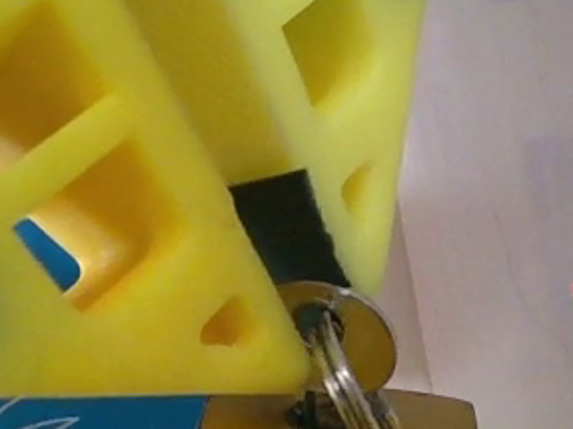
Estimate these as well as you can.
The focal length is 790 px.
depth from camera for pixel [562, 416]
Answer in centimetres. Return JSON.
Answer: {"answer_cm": 35.7}
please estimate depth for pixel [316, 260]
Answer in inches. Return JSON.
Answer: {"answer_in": 3.0}
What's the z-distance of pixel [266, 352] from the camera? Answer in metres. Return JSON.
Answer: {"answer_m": 0.068}
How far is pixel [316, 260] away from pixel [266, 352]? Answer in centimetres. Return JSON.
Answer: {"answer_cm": 1.3}
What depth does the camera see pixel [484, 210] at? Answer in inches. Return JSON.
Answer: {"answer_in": 16.6}
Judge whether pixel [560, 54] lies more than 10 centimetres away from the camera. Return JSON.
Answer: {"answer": true}
